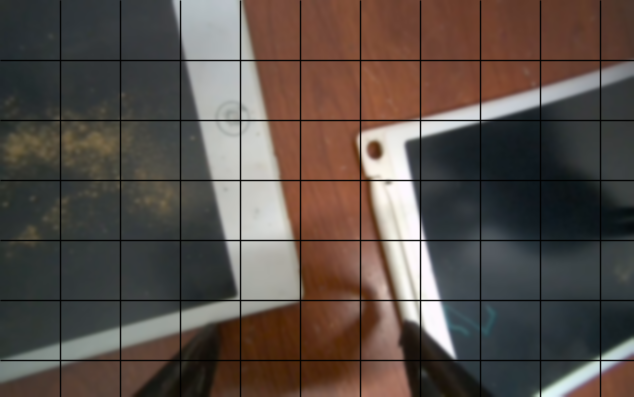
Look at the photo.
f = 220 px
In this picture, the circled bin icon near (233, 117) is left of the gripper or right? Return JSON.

{"answer": "left"}

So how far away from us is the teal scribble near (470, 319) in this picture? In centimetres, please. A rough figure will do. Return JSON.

{"answer_cm": 11}

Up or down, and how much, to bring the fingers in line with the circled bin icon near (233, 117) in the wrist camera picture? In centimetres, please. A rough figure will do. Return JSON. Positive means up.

{"up_cm": 8}

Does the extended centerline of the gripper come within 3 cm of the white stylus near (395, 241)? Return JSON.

{"answer": false}

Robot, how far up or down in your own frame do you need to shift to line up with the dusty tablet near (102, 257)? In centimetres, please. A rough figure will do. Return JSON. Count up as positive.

{"up_cm": 3}

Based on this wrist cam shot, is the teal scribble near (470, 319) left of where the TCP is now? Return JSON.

{"answer": false}

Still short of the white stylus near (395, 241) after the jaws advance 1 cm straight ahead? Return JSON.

{"answer": true}

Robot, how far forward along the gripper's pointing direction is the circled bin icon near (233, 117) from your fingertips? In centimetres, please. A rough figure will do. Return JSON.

{"answer_cm": 4}

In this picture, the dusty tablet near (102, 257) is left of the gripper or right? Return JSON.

{"answer": "left"}

